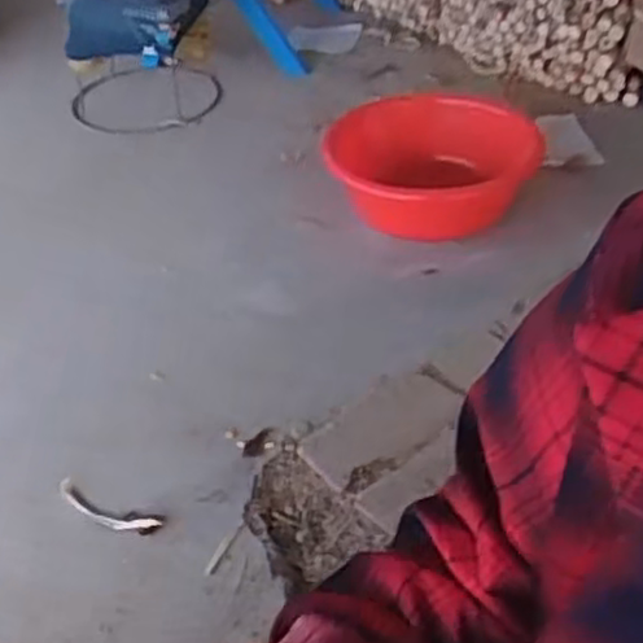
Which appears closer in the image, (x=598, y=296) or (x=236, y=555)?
(x=598, y=296)

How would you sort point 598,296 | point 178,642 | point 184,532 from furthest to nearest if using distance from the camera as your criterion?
point 184,532, point 178,642, point 598,296

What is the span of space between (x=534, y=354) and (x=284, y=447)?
87.9 centimetres

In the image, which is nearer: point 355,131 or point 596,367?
point 596,367

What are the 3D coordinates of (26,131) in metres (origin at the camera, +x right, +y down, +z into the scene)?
(-0.626, -0.402, 1.895)

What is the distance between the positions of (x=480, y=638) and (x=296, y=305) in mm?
1052

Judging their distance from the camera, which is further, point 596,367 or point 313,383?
point 313,383

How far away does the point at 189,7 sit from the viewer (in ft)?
6.285

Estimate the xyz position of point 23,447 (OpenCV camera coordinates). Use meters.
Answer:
(-0.404, 0.171, 1.188)

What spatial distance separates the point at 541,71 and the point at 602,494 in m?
2.048

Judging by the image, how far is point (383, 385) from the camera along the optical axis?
1.265m

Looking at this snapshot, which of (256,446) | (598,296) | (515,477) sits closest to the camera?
(598,296)

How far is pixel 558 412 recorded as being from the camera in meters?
0.316

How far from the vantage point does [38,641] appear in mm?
964

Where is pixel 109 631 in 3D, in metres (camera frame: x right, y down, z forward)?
(-0.236, 0.345, 0.967)

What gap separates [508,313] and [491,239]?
0.227 meters

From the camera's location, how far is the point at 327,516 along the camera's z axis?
1.109m

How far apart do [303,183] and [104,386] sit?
2.167 ft

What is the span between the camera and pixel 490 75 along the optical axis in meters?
2.294

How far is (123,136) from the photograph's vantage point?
1933 mm

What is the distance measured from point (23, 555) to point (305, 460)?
0.373 metres

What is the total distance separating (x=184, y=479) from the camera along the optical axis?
115.6 cm

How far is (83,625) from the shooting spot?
977mm
